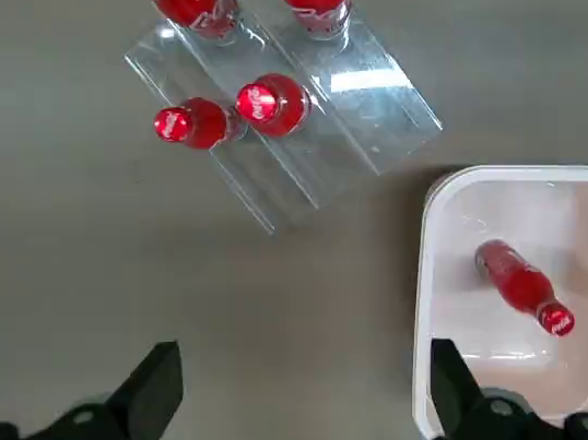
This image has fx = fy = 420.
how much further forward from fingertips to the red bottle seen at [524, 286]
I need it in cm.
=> 28.8 centimeters.
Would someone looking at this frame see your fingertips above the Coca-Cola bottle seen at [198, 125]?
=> No.
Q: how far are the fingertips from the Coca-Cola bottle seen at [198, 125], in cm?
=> 25.6 centimeters.
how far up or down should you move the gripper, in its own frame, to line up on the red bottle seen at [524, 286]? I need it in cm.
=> Down 7.7 centimeters.
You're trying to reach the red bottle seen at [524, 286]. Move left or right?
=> Right.
